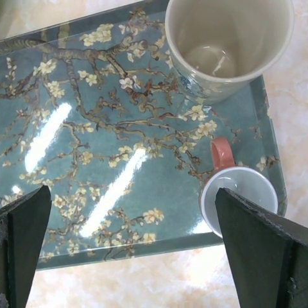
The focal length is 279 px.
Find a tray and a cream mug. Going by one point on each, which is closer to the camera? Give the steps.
Tray: pixel (61, 128), depth: about 36.6 cm
Cream mug: pixel (228, 38), depth: about 30.8 cm
Compare the depths: 30.8 < 36.6
Closer to the camera: cream mug
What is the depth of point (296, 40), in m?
0.33
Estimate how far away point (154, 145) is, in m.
0.35
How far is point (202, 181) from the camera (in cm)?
34.2
